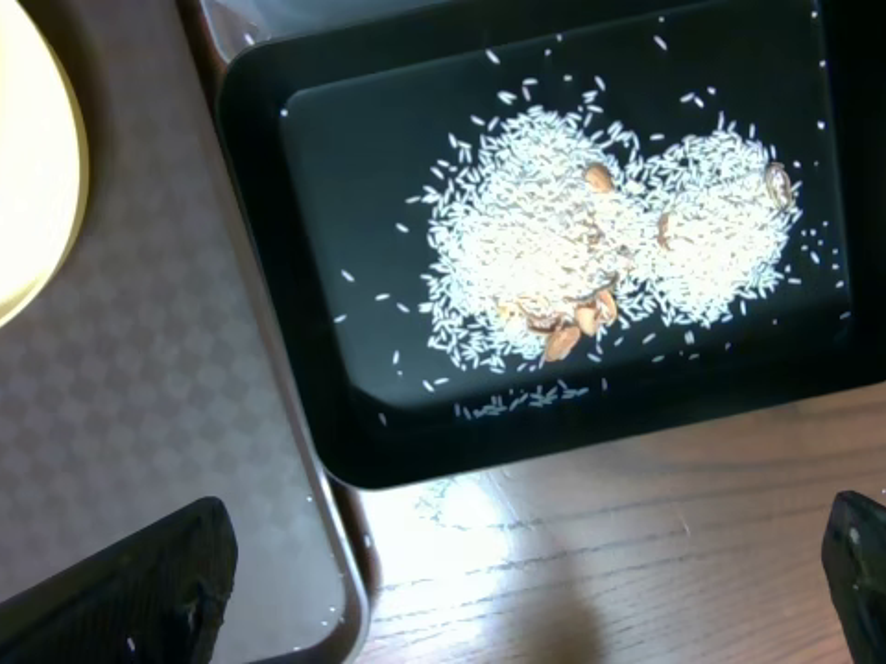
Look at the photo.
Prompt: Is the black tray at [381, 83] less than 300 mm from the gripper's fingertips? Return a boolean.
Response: true

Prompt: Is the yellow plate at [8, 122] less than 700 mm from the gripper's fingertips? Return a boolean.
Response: true

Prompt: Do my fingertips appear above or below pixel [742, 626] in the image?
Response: above

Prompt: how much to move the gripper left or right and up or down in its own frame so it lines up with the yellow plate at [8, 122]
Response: left by 224 mm, up by 45 mm

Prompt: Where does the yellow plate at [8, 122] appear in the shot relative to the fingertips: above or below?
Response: above

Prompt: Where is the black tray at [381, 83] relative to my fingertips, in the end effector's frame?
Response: left by 62 mm, up by 60 mm, forward by 215 mm

